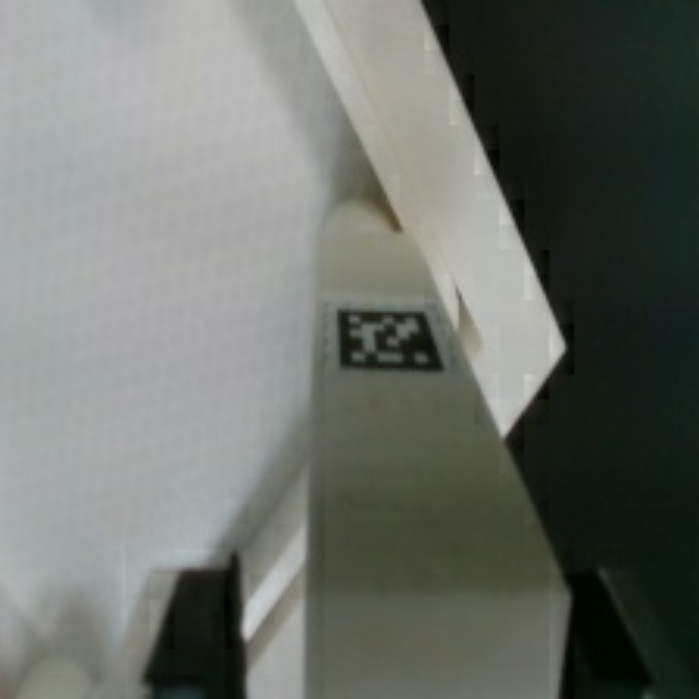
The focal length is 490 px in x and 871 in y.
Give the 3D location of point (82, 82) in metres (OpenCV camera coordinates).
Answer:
(-0.089, -0.048, 0.161)

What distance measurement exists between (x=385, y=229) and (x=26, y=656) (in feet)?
0.573

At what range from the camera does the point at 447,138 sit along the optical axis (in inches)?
5.88

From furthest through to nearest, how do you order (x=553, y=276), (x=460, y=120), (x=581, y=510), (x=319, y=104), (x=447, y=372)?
(x=581, y=510) → (x=553, y=276) → (x=319, y=104) → (x=460, y=120) → (x=447, y=372)

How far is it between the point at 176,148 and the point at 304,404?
0.069 meters

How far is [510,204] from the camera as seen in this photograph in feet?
0.600

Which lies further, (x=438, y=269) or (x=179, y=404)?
(x=179, y=404)

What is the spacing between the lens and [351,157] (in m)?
0.174

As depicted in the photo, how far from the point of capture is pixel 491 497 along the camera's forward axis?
0.065m

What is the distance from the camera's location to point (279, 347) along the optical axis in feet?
0.606

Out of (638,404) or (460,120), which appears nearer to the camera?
(460,120)

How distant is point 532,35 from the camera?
0.173m

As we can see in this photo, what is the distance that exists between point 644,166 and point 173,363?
18.0 centimetres

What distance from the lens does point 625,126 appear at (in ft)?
0.596

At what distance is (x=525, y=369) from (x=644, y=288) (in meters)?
0.066

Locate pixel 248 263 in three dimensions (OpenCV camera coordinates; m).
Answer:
(-0.038, -0.016, 0.178)

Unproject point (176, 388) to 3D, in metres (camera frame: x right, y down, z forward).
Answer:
(-0.066, 0.009, 0.184)

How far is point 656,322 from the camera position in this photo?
197 mm

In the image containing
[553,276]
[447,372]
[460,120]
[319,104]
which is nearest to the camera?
[447,372]

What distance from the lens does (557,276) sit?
7.48 inches

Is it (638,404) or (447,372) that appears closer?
(447,372)

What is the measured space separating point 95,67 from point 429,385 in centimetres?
13.4

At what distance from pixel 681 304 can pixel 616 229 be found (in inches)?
1.39
